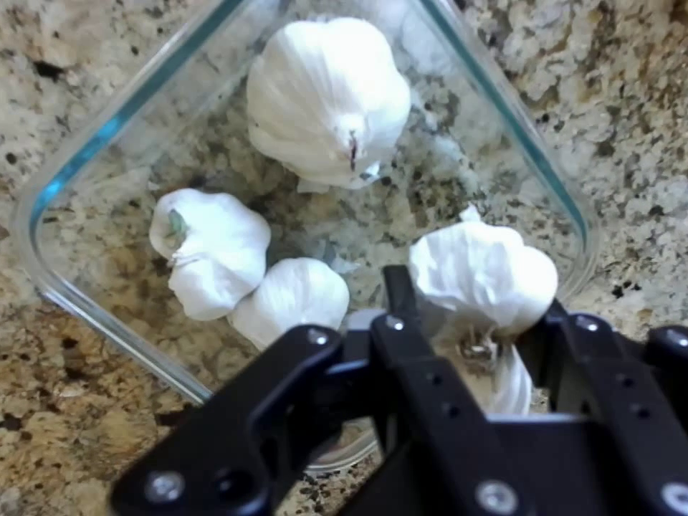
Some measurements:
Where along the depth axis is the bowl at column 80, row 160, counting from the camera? approx. 23.0cm
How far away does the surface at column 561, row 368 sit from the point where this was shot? approx. 12.3cm
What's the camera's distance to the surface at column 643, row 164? approx. 25.2cm
